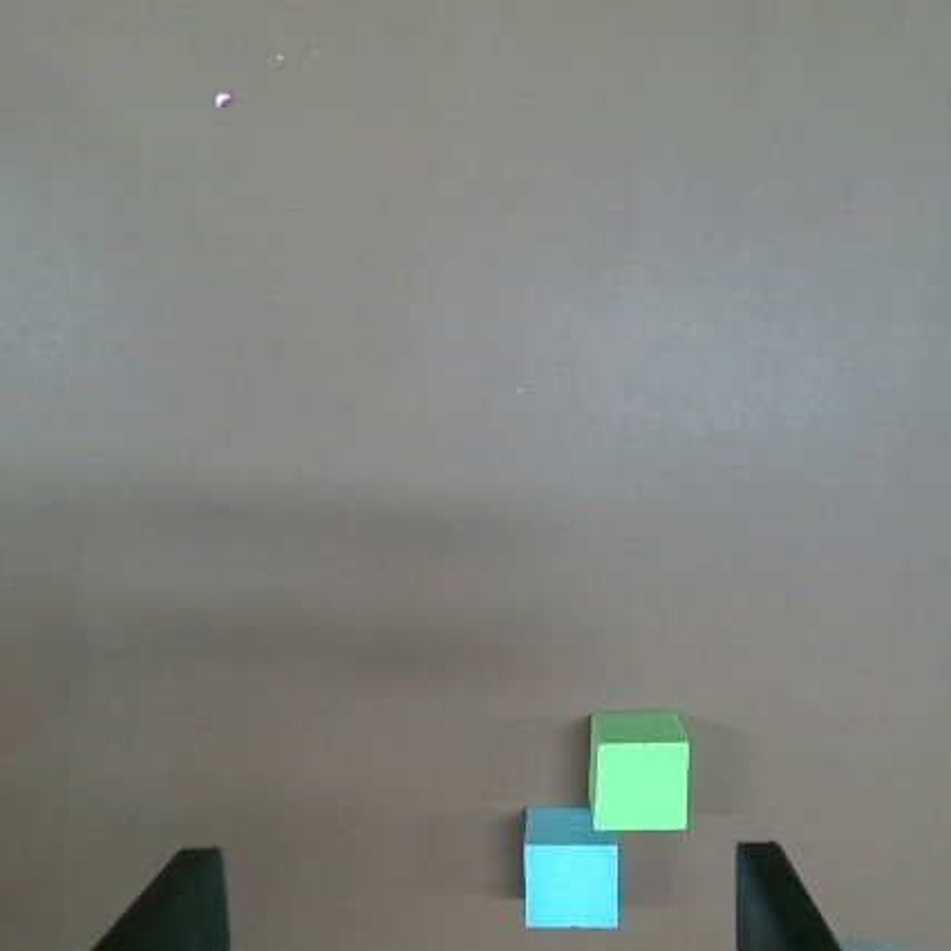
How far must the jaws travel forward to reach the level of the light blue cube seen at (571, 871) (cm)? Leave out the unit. 38.1
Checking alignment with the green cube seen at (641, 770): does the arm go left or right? right
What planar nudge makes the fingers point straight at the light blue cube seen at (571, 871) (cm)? 3.5 right, 20.3 down
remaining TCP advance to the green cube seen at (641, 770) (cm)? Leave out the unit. 37.7
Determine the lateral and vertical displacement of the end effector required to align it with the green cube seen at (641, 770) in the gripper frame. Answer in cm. 7.9 right, 13.2 down
